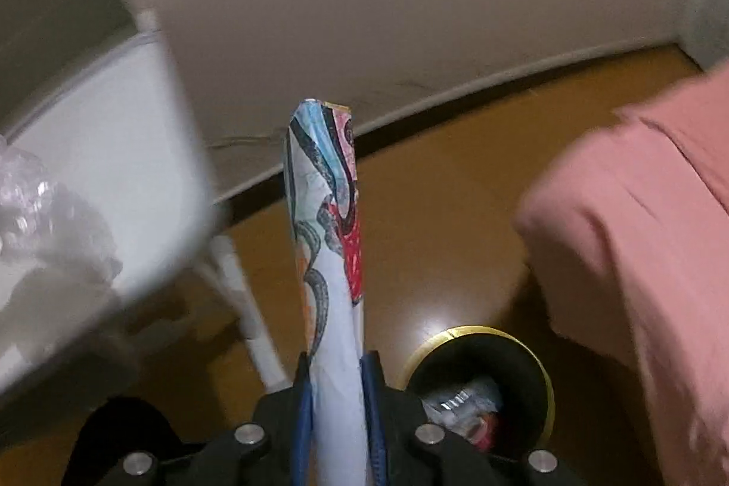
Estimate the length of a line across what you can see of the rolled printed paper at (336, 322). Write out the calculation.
Actual span ≈ 1.7 cm
Opposite edges: (304, 325), (363, 321)
Span in pixels = √((363 - 304)² + (325 - 321)²) = 59 px
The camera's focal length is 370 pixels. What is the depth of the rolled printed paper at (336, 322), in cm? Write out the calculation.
Depth = focal length · actual span / span in pixels = 370 · 1.7 / 59 = 10.7 cm
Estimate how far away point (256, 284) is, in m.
0.885
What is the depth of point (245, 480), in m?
0.067
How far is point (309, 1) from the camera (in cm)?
58.2
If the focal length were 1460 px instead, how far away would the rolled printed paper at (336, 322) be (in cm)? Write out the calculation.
Depth = focal length · actual span / span in pixels = 1460 · 1.7 / 59 = 42.1 cm
